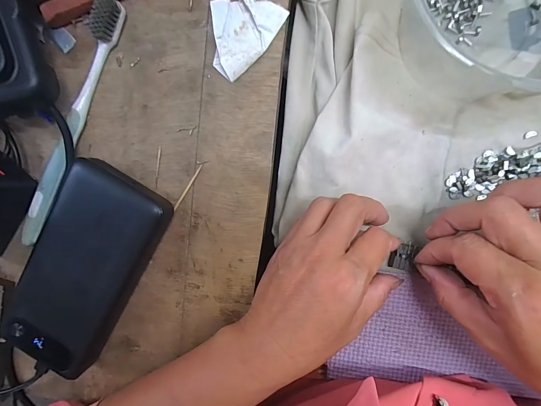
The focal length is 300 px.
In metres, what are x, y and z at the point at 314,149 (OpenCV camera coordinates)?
(0.031, -0.038, 0.223)

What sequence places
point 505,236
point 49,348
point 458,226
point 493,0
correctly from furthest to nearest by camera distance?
1. point 493,0
2. point 49,348
3. point 458,226
4. point 505,236

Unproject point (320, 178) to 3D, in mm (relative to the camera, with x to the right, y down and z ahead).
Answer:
(36, -18, 228)

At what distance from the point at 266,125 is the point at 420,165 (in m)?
0.116

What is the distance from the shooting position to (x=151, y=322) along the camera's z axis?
0.225 meters

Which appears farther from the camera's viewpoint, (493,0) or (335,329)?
(493,0)

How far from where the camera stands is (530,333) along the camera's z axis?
143 mm

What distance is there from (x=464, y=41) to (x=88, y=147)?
0.917ft

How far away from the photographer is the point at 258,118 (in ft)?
0.678

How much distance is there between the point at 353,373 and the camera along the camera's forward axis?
245 millimetres

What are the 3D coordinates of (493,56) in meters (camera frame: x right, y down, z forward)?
(0.156, -0.102, 0.229)

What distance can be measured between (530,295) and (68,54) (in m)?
0.311

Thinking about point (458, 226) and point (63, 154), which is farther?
point (63, 154)

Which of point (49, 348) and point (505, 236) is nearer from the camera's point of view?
point (505, 236)

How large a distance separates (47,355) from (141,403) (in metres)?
0.085

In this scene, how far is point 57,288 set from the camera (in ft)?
0.665

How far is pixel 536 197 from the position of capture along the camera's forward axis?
164 millimetres

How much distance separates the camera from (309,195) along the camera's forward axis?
0.768 feet

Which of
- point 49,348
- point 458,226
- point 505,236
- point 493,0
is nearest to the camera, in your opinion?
point 505,236

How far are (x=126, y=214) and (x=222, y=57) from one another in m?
0.120

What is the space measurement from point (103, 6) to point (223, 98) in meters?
0.091

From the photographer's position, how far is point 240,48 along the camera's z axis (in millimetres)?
198

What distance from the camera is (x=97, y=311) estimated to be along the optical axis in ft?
0.658
